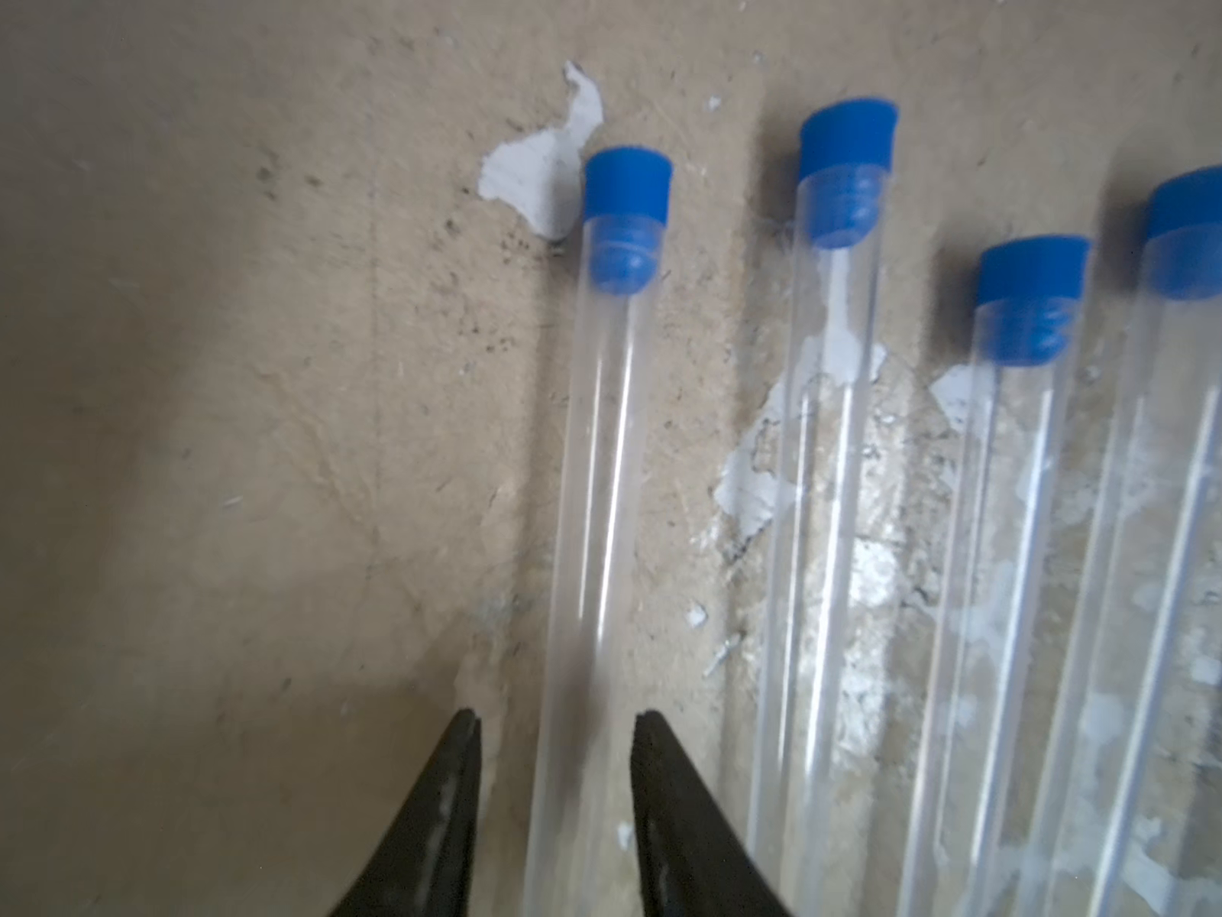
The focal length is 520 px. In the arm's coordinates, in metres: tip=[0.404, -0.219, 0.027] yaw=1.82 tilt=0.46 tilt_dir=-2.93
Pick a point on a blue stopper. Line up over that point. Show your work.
Blue stopper: at (1031, 272)
Spot straight below the gripper: (557, 710)
Offset right in the image ≈ 0.088 m
Offset up in the image ≈ 0.082 m
Image right, in the arm's axes = (cos(yaw), sin(yaw)) = (cos(1.82), sin(1.82)) = (-0.247, 0.969)
Image up, in the arm's axes = (-sin(yaw), cos(yaw)) = (-0.969, -0.247)
Move = offset right × image right + offset up × image up = 0.088 × (-0.247, 0.969) + 0.082 × (-0.969, -0.247) = (-0.101, 0.065) m
New position = tip + move = (0.404, -0.219) + (-0.101, 0.065) = (0.303, -0.154) m
Length of the move = √((-0.101)² + 0.065²) = 0.120 m
Lined up to begin with (within 0.02 m)? 0.120 ≥ 0.02, so no
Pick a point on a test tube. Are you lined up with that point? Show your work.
Test tube: at (629, 173)
Spot straight below the gripper: (557, 710)
Offset right in the image ≈ 0.013 m
Offset up in the image ≈ 0.096 m
Image right, in the arm's axes = (cos(yaw), sin(yaw)) = (cos(1.82), sin(1.82)) = (-0.247, 0.969)
Image up, in the arm's axes = (-sin(yaw), cos(yaw)) = (-0.969, -0.247)
Move = offset right × image right + offset up × image up = 0.013 × (-0.247, 0.969) + 0.096 × (-0.969, -0.247) = (-0.096, -0.011) m
New position = tip + move = (0.404, -0.219) + (-0.096, -0.011) = (0.308, -0.230) m
Length of the move = √((-0.096)² + (-0.011)²) = 0.097 m
Lined up (within 0.02 m)? 0.097 ≥ 0.02, so no
